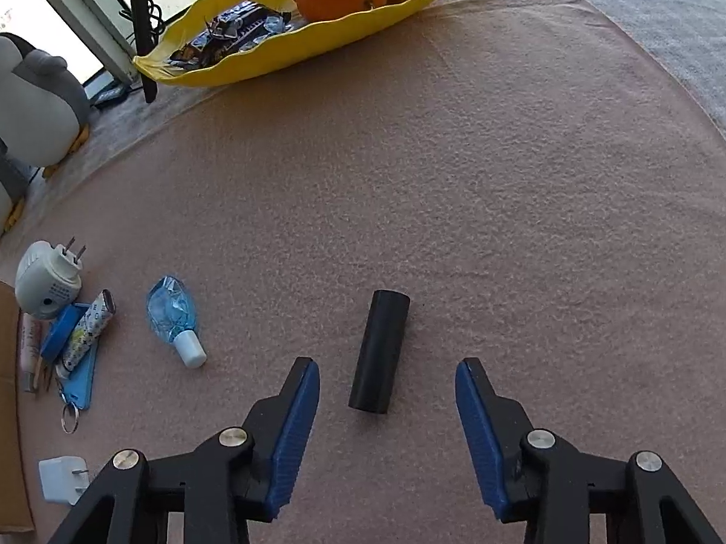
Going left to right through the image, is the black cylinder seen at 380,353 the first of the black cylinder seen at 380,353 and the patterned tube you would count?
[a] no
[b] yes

[a]

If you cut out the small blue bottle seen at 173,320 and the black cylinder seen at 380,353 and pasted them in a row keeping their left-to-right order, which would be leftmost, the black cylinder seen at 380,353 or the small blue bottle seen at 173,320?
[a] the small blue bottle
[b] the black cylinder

[a]

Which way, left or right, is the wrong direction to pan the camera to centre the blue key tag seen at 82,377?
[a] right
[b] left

[a]

